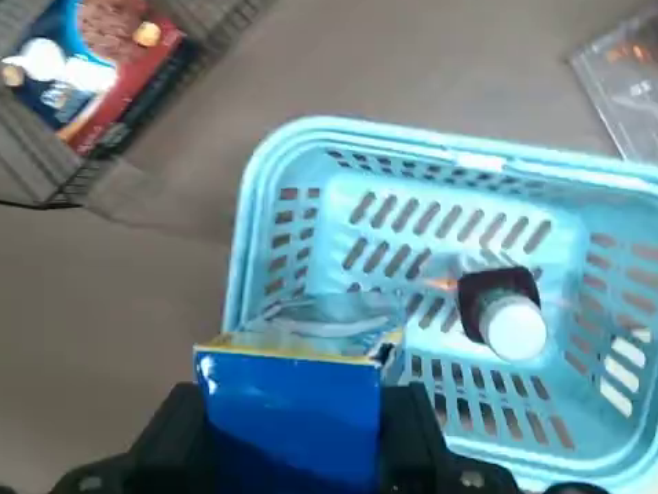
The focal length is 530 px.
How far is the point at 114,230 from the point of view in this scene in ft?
1.924

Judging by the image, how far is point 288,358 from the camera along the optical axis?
12.1 centimetres

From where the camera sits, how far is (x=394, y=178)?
1.744 ft

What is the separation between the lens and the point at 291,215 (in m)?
0.447

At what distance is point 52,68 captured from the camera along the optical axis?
51.0 cm

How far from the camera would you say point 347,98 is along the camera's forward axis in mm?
534

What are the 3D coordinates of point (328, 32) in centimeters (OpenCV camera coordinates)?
(-0.1, -21.5, 52.8)

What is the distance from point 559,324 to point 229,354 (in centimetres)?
47.2

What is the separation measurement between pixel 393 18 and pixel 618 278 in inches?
12.50

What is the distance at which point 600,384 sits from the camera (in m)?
0.434

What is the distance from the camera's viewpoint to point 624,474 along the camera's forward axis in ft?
1.196

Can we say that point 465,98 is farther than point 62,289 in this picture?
No

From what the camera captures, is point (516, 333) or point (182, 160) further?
point (182, 160)

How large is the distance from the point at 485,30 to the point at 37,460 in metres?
0.689

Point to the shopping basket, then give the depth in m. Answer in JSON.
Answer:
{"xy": [482, 143], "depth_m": 0.352}

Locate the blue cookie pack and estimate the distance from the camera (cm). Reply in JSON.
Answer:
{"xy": [288, 431], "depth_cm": 12.4}

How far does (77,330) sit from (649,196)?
0.576m

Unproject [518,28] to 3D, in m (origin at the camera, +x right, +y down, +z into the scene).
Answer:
(0.181, -0.210, 0.502)

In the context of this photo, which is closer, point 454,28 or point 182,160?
point 454,28
